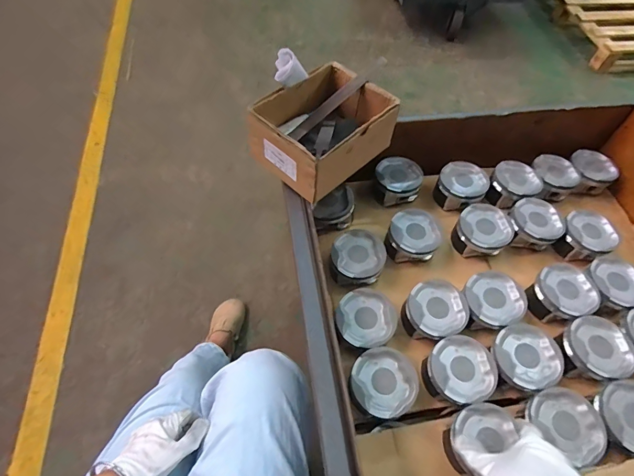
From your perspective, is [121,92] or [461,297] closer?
[461,297]

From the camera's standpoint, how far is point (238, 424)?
49.1 cm

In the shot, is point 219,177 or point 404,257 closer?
point 404,257

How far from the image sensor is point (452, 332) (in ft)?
1.81

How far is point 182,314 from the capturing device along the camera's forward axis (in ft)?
3.67

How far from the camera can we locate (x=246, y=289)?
118.5 centimetres

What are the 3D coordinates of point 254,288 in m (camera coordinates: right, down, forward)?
(-0.203, 0.162, 1.190)

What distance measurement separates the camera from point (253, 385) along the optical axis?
52.5 centimetres

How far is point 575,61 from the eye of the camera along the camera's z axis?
193.9 centimetres

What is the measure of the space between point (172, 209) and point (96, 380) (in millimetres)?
546

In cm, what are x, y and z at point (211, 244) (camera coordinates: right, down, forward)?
(-34.6, 2.2, 121.1)

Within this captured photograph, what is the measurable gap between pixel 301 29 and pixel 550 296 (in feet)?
5.68

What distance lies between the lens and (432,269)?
2.195 feet

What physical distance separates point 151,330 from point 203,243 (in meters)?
0.30

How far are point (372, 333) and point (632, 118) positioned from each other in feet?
2.27

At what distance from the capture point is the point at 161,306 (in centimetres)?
111.7

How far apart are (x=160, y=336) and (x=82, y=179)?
0.60 meters

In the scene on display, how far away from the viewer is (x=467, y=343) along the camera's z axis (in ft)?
1.78

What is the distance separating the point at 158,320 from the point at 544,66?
2123 millimetres

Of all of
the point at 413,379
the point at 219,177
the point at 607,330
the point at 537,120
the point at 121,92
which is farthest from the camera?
the point at 121,92

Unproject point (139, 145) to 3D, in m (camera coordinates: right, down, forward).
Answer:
(-0.603, -0.315, 1.250)

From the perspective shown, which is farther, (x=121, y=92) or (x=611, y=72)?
(x=611, y=72)

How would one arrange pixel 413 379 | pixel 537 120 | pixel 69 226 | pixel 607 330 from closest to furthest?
pixel 413 379 → pixel 607 330 → pixel 537 120 → pixel 69 226
